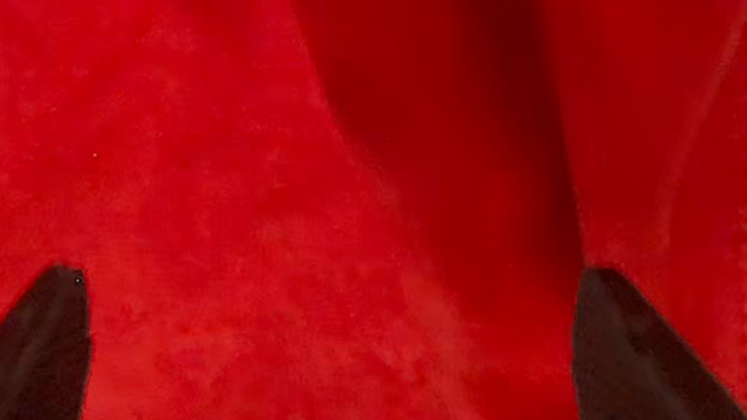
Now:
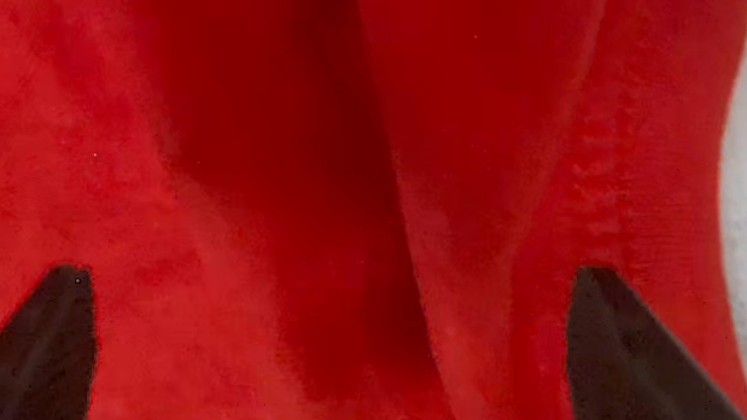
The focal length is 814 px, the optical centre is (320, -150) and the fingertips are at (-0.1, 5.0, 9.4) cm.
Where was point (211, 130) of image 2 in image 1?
[357, 54]
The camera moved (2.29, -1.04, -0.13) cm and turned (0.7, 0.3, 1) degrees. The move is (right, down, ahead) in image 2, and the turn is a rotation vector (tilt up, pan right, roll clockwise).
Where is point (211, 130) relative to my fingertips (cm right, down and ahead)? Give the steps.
In image 1: (357, 54)
Lens distortion: small
Corrected for the turn = (357, 54) rotated by (-0.7, -0.3, -1) degrees = (356, 64)
Parallax in x = 356 − 211 = 145 px
Pixels from centre = 356 − 320 = 36 px
Depth = (focal length × move right − pixels from centre × move ahead) ÷ parallax = (814 × 2.29 − 36 × (-0.13)) ÷ 145 = (1864.06 − (-4.68)) ÷ 145 = 1868.74 ÷ 145 = 12.9 cm
Right of the camera ≈ -1.7 cm
Down from the camera ≈ 4.1 cm
From the fingertips = (right, down, depth) − fingertips = (-1.7, 4.1, 12.9) − (-0.1, 5.0, 9.4) = (-1.6, -0.9, 3.5) cm
Between the fingers? no
